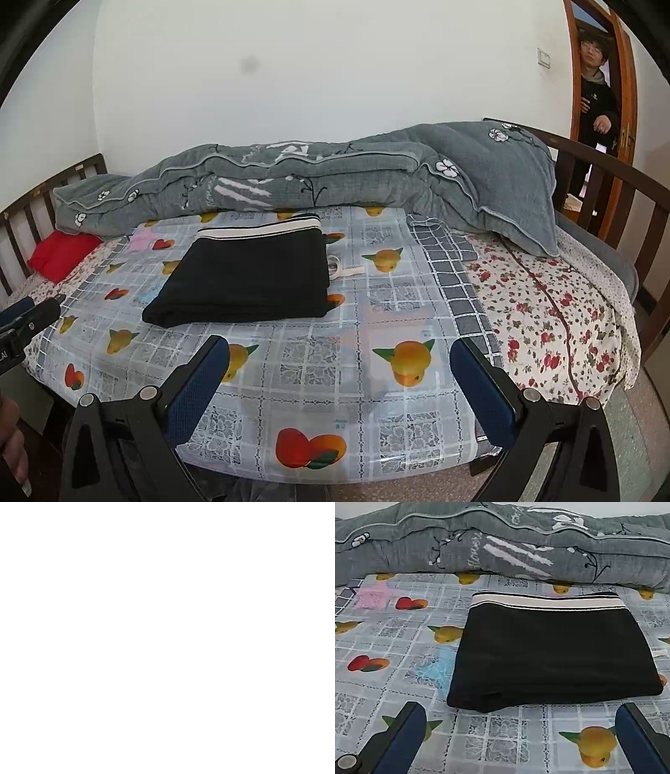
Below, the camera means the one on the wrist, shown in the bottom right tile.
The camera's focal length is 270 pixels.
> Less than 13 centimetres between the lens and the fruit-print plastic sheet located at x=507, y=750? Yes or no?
no
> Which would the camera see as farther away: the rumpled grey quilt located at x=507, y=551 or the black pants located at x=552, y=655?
the rumpled grey quilt
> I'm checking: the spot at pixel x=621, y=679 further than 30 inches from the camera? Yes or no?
no
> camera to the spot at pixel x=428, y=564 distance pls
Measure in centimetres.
~72.1 centimetres
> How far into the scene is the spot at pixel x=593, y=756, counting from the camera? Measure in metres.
~0.308 metres
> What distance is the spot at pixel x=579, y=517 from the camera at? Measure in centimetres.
~71.2 centimetres
